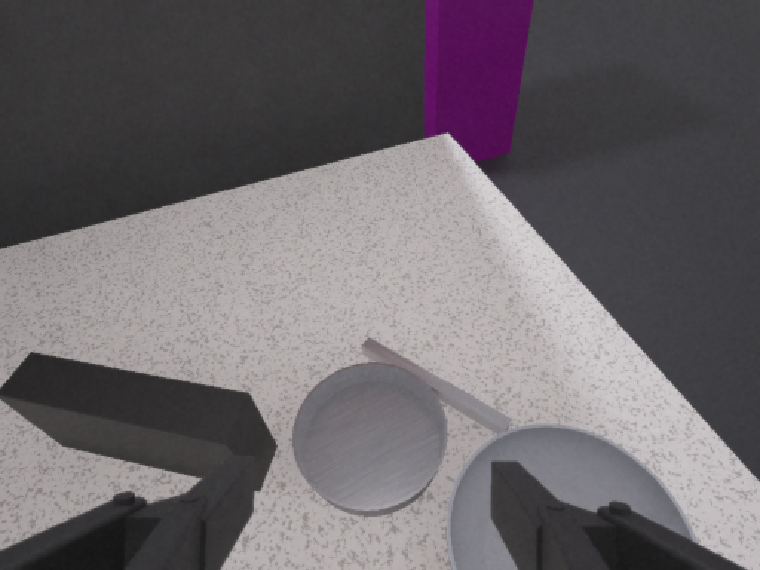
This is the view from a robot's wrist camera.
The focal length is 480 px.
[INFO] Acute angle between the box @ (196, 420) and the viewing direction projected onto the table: 73 deg
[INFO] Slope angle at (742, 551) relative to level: 0 deg
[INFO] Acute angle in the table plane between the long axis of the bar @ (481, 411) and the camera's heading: 50 deg
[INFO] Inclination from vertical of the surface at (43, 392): 90 deg
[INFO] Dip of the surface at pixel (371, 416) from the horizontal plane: 0 deg
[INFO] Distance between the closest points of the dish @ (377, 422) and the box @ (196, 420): 0.7 inches
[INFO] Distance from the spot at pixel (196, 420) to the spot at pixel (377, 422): 5.8 inches
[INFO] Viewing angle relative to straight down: 42 deg
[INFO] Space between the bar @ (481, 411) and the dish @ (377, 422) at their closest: 0.2 inches
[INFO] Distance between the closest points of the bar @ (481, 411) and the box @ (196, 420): 4.4 inches
